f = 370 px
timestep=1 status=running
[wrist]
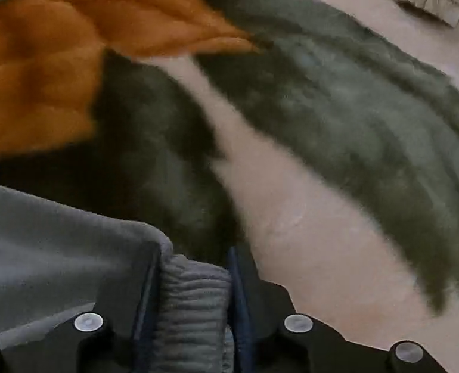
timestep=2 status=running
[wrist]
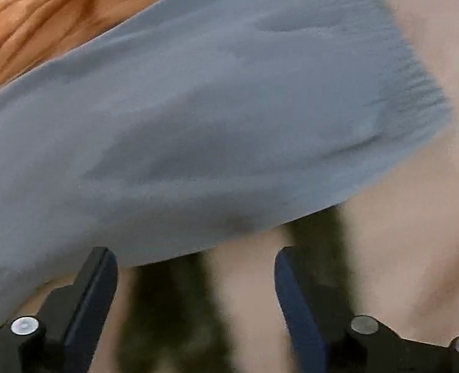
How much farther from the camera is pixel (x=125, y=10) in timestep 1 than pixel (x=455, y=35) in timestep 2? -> 3.3 inches.
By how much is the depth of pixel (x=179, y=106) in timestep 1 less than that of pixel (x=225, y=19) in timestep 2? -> 1.0 inches.
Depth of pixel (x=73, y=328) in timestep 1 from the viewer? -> 2.9 inches.
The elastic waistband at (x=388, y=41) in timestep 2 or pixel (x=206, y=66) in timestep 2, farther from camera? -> Pixel (x=206, y=66) in timestep 2.
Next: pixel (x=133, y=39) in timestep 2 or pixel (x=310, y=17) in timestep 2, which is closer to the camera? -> Pixel (x=310, y=17) in timestep 2.
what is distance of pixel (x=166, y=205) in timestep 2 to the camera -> 6.5 inches.
